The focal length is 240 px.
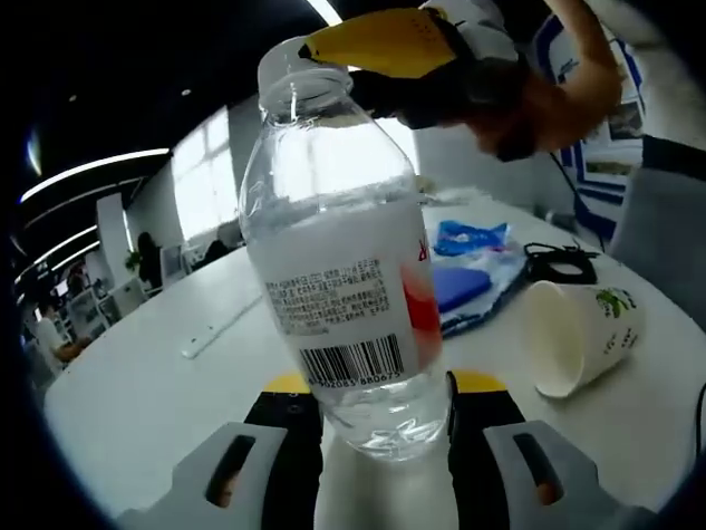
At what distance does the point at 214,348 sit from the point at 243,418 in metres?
0.134

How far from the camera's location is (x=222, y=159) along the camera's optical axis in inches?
110.66

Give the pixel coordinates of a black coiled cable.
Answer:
(560, 262)

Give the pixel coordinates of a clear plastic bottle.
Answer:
(342, 276)

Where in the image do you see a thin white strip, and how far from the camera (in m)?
(220,328), 0.287 m

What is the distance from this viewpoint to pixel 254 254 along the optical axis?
68 millimetres

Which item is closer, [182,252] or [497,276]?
[497,276]

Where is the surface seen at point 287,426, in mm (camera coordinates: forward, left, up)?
(65, 24, -55)

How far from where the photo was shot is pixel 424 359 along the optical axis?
0.235 ft

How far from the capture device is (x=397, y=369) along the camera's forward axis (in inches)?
2.73

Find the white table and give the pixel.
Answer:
[164,387]

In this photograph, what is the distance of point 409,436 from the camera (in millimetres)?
80

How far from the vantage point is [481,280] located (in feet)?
0.767

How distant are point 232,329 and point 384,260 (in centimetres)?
28.5

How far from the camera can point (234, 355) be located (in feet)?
0.719

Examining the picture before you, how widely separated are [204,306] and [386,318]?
17.53 inches

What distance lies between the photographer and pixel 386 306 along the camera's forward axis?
0.212 ft

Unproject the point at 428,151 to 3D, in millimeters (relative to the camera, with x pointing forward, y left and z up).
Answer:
(2026, -711, 1114)

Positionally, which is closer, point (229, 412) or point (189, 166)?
point (229, 412)

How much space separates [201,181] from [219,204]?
600 mm

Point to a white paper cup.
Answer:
[577,331]

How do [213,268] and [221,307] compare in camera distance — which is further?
[213,268]
